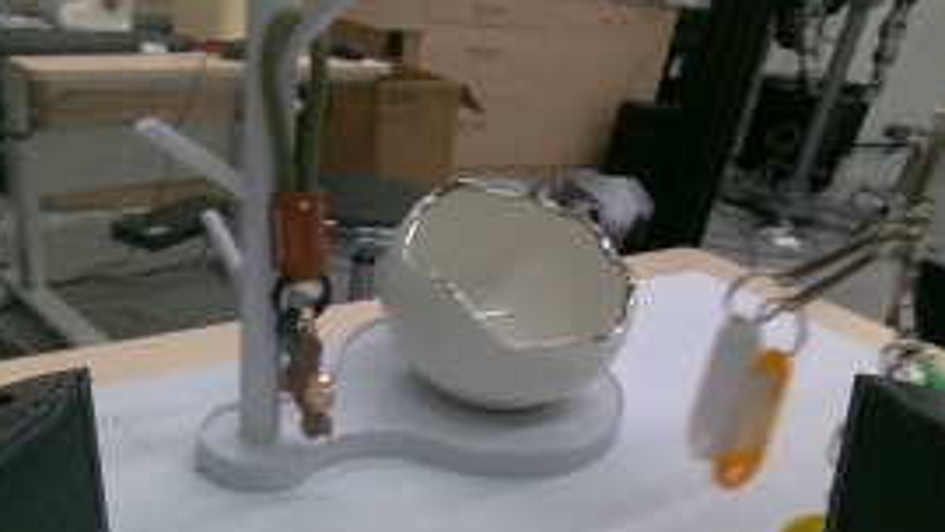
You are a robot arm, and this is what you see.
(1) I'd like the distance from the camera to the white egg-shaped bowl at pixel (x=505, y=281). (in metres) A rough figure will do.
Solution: 0.46 m
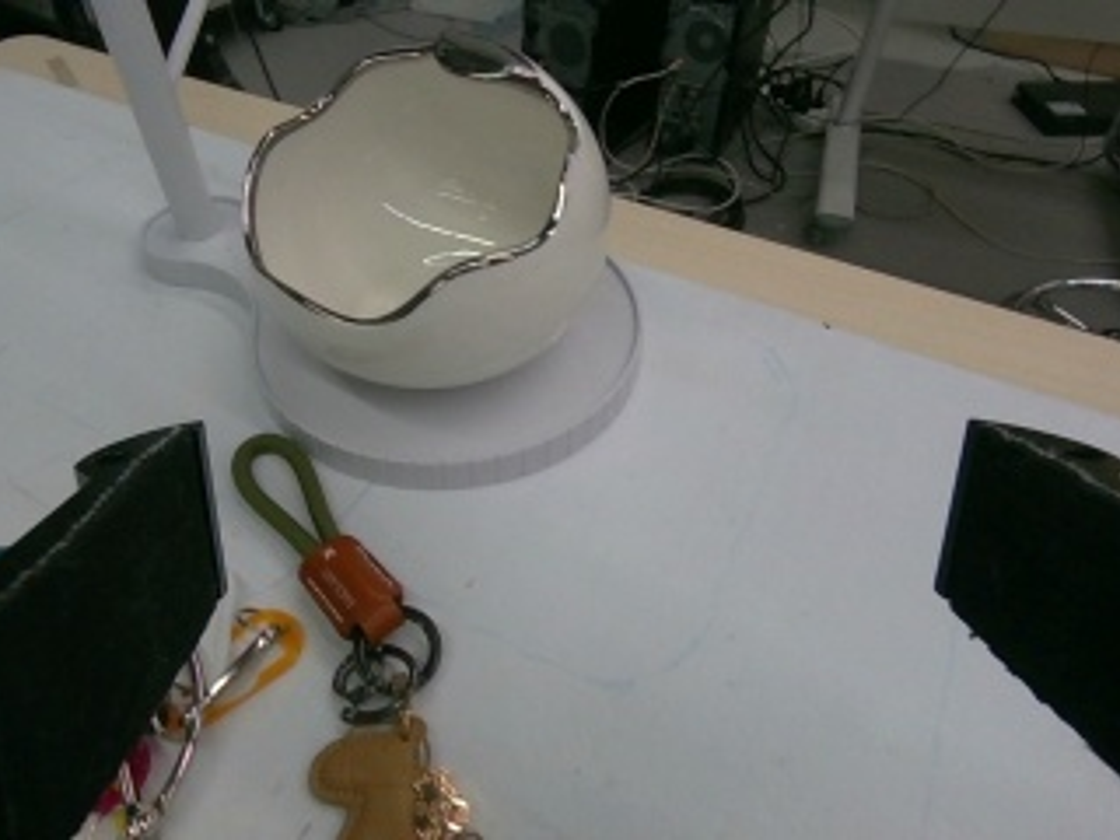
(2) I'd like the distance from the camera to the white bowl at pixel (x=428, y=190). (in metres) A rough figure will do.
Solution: 0.32 m
